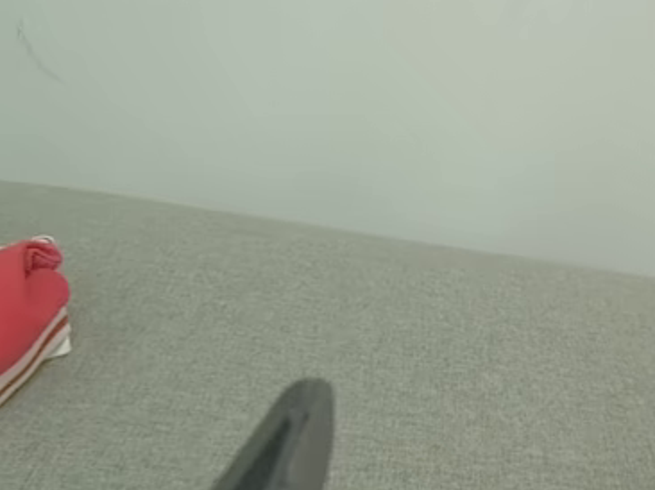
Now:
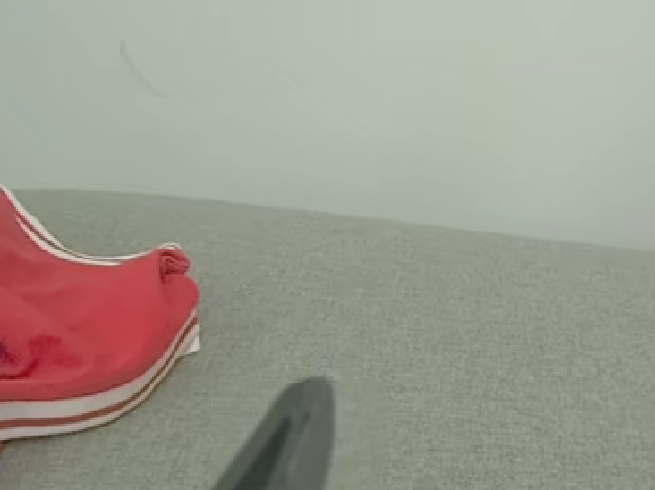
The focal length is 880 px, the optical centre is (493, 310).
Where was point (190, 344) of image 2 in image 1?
[59, 345]
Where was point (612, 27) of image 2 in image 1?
[539, 36]
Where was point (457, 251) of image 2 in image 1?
[365, 257]
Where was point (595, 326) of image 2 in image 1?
[504, 339]
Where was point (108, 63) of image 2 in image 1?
[6, 46]
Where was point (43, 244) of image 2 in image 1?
out of view
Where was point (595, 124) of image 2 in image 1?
[518, 134]
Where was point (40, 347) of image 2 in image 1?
out of view
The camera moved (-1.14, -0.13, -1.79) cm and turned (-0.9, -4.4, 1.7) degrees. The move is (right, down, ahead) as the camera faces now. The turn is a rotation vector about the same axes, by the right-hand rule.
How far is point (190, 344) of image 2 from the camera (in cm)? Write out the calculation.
Same point in image 1: (59, 345)
Lens distortion: small
Without the rotation = (59, 345) rotated by (0.9, 4.4, -1.7) degrees = (141, 342)
Shift in x = 141 - 190 = -49 px
Pixels from centre = 141 - 493 = -352 px
Depth = (focal length * move right - pixels from centre * move ahead) / shift = (880 * (-1.14) - (-352) * (-1.79)) / (-49) = (-1003.2 - 630.08) / (-49) = -1633.28 / (-49) = 33.3 cm
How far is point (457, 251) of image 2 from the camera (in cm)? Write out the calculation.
Same point in image 1: (365, 257)
Lens distortion: small
Without the rotation = (365, 257) rotated by (0.9, 4.4, -1.7) degrees = (432, 246)
Shift in x = 432 - 457 = -25 px
Pixels from centre = 432 - 493 = -61 px
Depth = (focal length * move right - pixels from centre * move ahead) / shift = (880 * (-1.14) - (-61) * (-1.79)) / (-25) = (-1003.2 - 109.19) / (-25) = -1112.39 / (-25) = 44.5 cm
